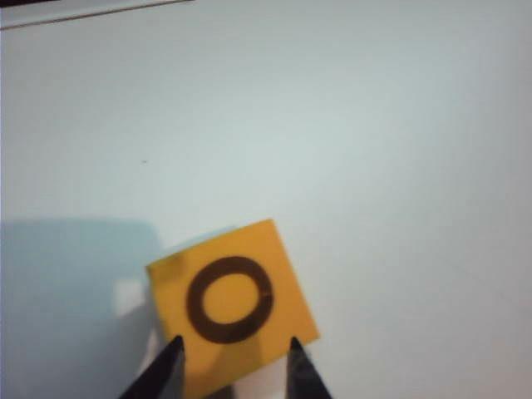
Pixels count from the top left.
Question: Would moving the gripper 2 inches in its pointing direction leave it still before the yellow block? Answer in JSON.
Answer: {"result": false}

